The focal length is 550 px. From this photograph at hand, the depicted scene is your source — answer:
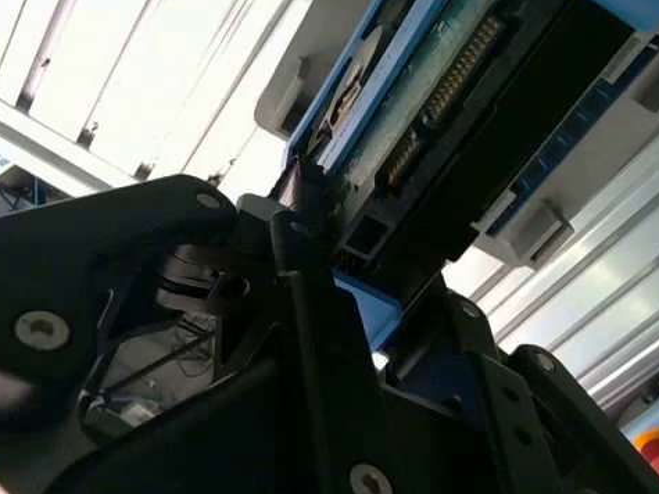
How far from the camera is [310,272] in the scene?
3.96 inches

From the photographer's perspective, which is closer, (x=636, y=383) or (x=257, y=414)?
(x=257, y=414)

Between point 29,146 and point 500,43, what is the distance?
0.328 m

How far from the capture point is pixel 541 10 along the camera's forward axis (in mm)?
100

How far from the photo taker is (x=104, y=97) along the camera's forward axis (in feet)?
1.077

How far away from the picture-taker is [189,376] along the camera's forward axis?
1.557 metres

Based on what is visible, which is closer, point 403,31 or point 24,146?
point 403,31

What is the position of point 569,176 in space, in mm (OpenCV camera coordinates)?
(147, -43, 341)

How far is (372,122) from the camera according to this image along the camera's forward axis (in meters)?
0.141

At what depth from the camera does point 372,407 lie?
7.7 cm

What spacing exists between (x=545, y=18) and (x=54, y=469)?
0.105m

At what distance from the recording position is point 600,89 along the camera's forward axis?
0.984 ft

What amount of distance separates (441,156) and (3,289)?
0.082 metres

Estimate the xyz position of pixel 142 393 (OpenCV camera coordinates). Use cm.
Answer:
(-55.1, 43.1, 160.2)

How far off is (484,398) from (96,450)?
0.061 metres

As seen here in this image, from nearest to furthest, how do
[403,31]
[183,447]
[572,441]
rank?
[183,447] < [572,441] < [403,31]

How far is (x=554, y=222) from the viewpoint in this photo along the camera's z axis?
0.335 meters

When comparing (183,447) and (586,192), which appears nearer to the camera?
(183,447)

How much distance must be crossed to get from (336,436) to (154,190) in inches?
2.38

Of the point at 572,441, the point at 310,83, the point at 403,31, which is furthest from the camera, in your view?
the point at 310,83

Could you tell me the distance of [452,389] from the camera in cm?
10.4

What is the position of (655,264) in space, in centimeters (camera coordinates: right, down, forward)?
(22.7, 1.2, 38.5)

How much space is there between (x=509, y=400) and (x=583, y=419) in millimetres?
24
